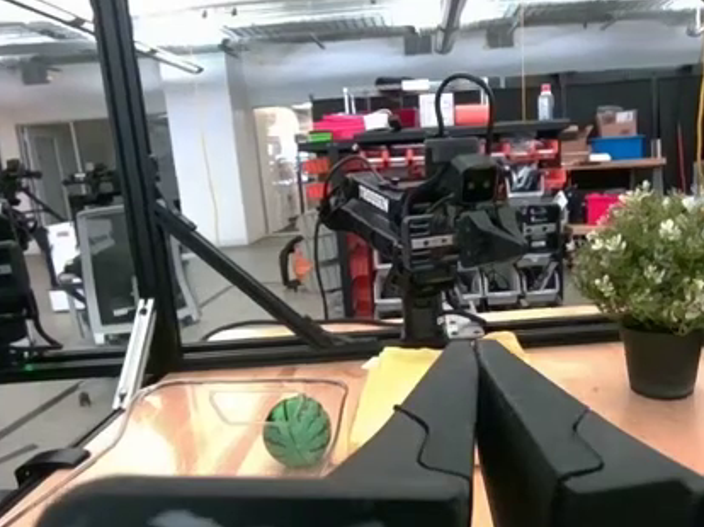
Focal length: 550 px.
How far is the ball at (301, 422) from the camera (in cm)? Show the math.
Physical size ~ 5.9 cm
Edge pixels: (282, 462), (313, 400)
Size in pixels = sqrt((313 - 282)**2 + (462 - 400)**2) = 69 px
Depth = focal length * physical size / size in pixels = 550 * 5.9 / 69 = 47.0 cm
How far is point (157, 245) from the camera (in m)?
0.72
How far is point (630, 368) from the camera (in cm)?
58.8
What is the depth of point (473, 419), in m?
0.07
